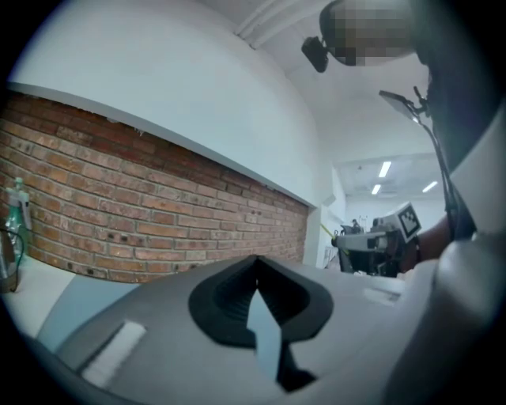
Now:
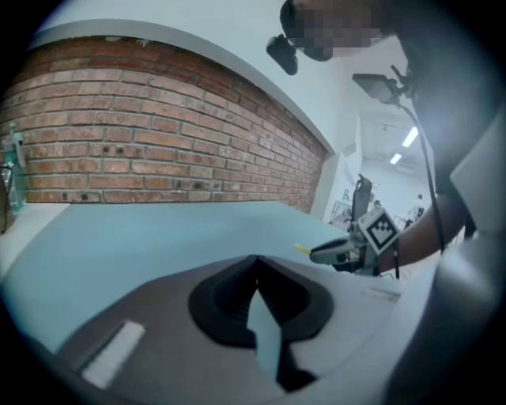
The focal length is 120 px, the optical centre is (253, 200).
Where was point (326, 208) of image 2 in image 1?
[318, 256]
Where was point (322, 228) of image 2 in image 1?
hidden
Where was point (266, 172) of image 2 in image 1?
[253, 244]
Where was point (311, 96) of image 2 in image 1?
[287, 169]
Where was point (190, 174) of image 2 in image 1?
[186, 258]
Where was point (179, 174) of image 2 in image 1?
[177, 259]
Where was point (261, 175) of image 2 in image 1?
[249, 247]
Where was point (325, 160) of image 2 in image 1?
[308, 214]
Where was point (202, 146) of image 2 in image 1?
[196, 233]
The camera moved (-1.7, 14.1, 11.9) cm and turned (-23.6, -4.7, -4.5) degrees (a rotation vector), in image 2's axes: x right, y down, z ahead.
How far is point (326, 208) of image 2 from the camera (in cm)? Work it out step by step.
In image 1: (318, 256)
Lens distortion: too large to triangulate
Depth ~ 145.5 cm
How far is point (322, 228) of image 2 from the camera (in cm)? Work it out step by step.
In image 1: hidden, so can't triangulate
Depth ~ 60.3 cm
